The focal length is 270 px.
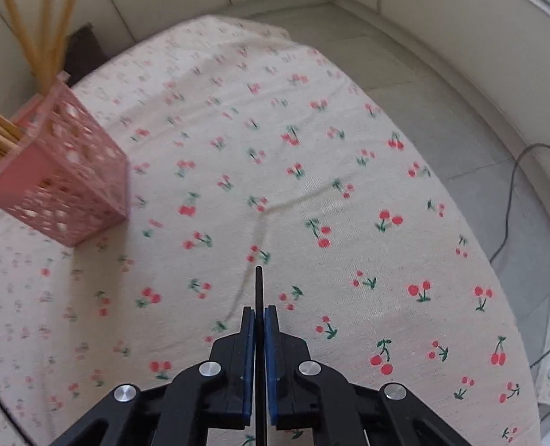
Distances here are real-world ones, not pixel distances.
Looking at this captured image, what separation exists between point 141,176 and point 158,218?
0.05 m

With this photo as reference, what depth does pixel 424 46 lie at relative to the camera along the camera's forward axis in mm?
569

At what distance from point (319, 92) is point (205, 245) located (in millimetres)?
157

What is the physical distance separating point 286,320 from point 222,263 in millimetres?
50

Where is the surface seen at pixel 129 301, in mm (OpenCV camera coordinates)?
(-94, 49, 152)

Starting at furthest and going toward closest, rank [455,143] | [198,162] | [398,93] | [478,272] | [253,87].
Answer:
[398,93] → [455,143] → [253,87] → [198,162] → [478,272]

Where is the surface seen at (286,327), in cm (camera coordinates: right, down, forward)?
(0.6, 5.4, 13.3)

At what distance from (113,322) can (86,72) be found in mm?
892

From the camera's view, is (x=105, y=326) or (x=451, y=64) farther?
(x=451, y=64)

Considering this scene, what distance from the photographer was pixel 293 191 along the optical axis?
0.555ft

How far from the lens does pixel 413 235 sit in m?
0.14

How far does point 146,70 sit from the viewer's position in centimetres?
27.6

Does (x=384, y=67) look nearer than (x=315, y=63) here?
No

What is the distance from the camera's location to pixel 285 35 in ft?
1.16

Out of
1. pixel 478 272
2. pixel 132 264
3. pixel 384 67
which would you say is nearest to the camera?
pixel 478 272

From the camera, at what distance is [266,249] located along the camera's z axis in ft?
0.51

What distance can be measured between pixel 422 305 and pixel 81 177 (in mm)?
211

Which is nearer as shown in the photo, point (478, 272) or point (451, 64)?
point (478, 272)

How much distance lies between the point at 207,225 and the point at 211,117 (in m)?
0.10

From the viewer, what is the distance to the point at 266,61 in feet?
0.81

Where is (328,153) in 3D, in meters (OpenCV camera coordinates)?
(0.037, -0.047, 0.179)

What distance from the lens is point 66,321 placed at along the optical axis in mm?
152

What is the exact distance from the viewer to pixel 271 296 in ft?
0.47
